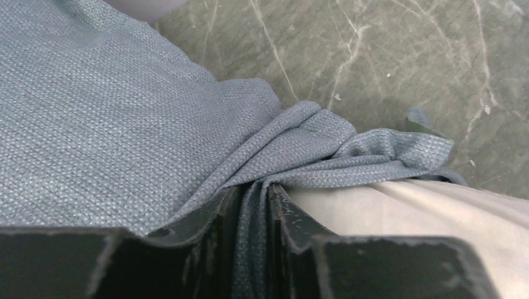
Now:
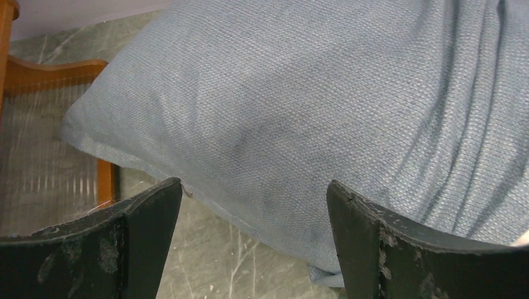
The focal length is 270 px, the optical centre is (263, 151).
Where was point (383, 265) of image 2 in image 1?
on the gripper
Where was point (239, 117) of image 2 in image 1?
out of view
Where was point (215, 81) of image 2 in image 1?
out of view
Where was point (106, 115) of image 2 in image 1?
out of view
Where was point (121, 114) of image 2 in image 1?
out of view
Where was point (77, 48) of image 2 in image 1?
out of view
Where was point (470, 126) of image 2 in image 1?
out of view
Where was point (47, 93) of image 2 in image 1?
out of view
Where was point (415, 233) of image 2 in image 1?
on the gripper
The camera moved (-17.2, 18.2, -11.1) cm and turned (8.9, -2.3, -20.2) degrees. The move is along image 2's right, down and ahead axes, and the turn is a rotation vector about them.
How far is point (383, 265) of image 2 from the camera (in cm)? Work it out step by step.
In image 1: it moves with the camera, so can't triangulate
Depth ≈ 7.9 cm
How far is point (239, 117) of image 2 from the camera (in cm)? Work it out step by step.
In image 1: out of view, so can't triangulate
Depth ≈ 21.5 cm
